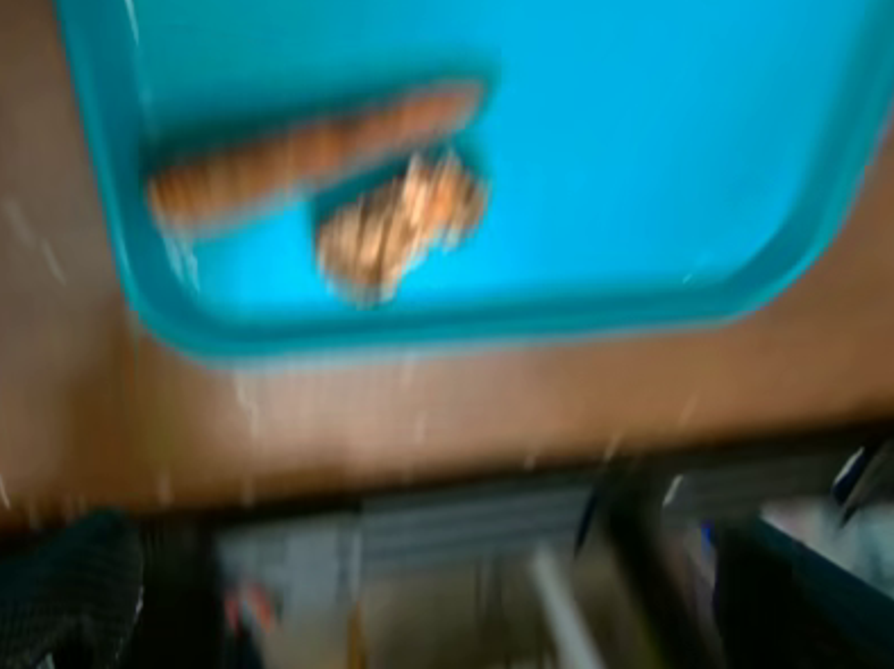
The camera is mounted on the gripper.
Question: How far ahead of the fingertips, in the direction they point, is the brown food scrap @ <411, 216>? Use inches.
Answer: 7

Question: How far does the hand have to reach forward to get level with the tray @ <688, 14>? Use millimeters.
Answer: 217

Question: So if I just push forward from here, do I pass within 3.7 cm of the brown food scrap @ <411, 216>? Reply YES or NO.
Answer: YES.

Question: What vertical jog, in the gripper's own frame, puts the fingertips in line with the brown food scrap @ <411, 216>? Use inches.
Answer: 1 down

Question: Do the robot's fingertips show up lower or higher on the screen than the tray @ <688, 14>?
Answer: Lower.

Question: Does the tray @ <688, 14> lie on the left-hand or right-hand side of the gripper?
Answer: right

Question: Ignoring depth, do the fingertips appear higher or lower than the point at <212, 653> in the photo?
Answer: Higher.

